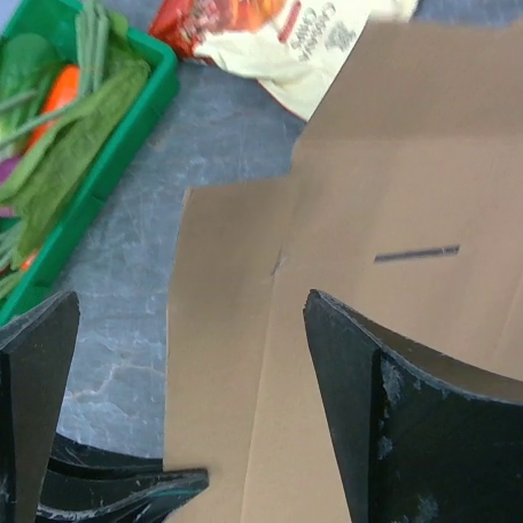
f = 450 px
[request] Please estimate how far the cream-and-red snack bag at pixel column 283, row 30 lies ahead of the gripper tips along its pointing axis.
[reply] 41.2 cm in the pointing direction.
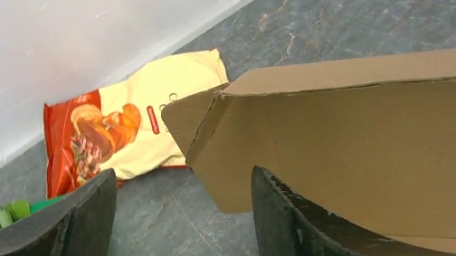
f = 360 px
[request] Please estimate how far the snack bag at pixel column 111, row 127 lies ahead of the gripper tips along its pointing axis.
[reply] 21.8 cm in the pointing direction.
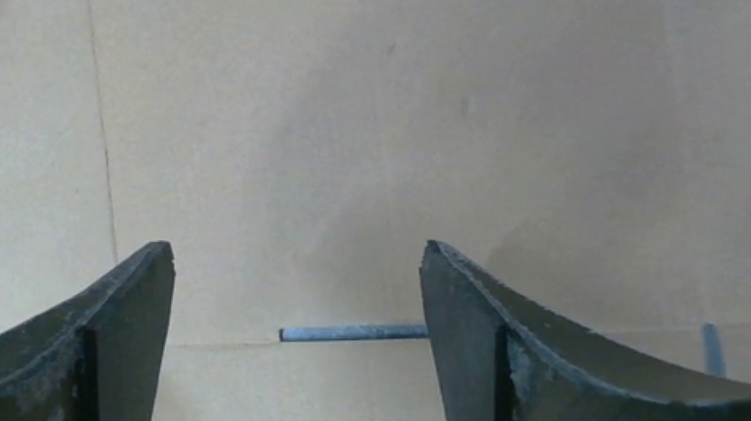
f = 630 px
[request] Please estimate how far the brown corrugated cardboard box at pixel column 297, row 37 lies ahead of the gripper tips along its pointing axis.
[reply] 8.1 cm in the pointing direction.
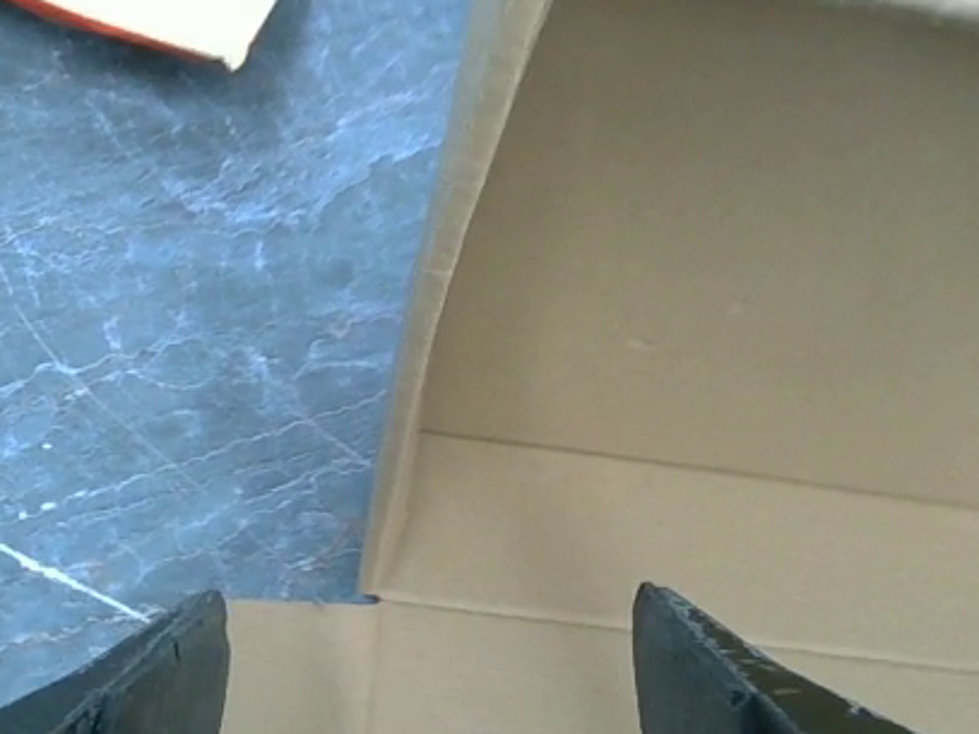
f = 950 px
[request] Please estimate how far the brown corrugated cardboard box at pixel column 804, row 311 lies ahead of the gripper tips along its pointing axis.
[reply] 9.0 cm in the pointing direction.
